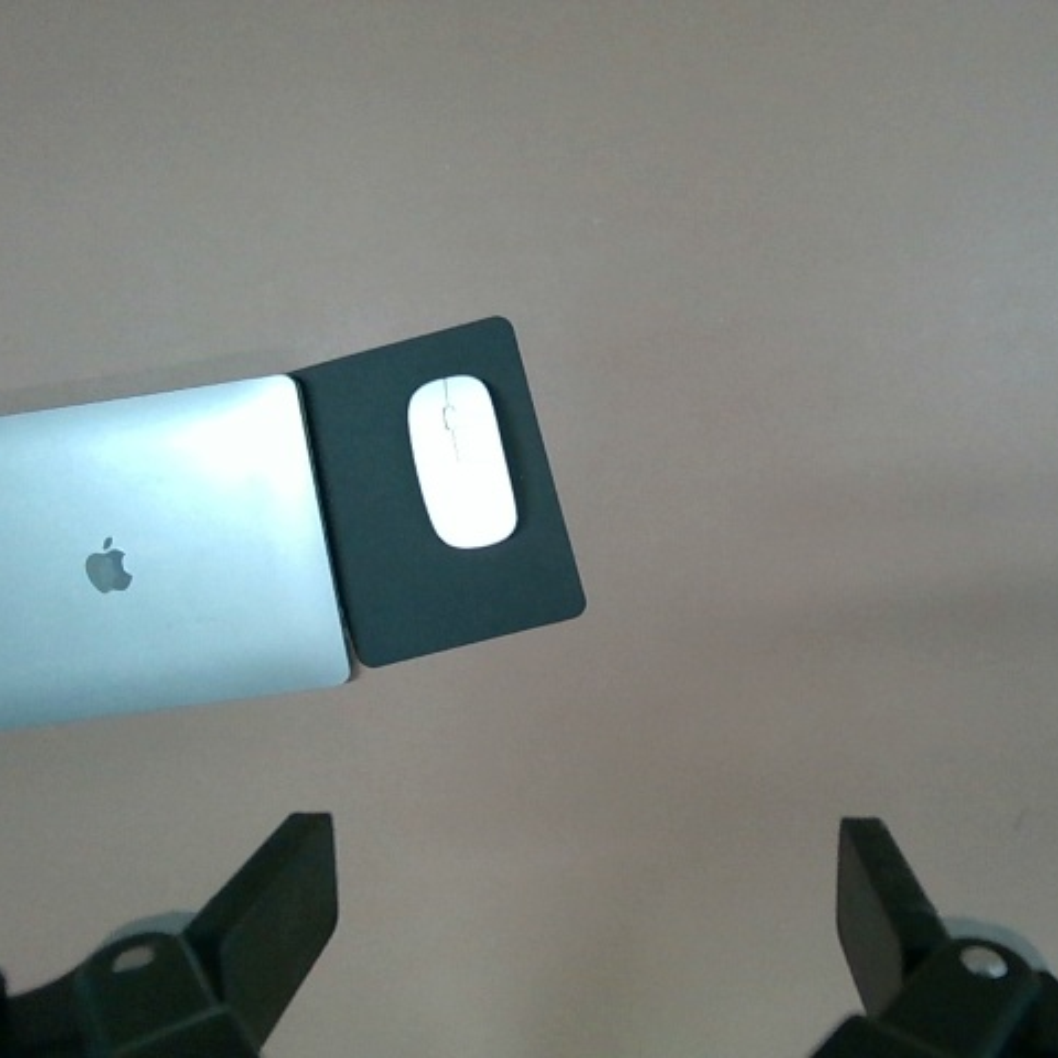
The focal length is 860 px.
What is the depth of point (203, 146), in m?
0.55
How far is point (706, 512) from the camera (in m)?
0.58
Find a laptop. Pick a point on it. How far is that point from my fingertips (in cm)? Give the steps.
Where the fingertips would meet: at (586, 861), depth ≈ 16.4 cm
Laptop: at (131, 556), depth ≈ 57.4 cm
Forward = object depth − fingertip depth = 57.4 − 16.4 = 41.0 cm
Right of the fingertips ≈ -33.4 cm
Down from the fingertips ≈ -5.0 cm
Straight-line distance = √(forward² + right² + down²) = √(41.0² + (-33.4)² + (-5.0)²) = 53.1 cm
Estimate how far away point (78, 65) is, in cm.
54.5
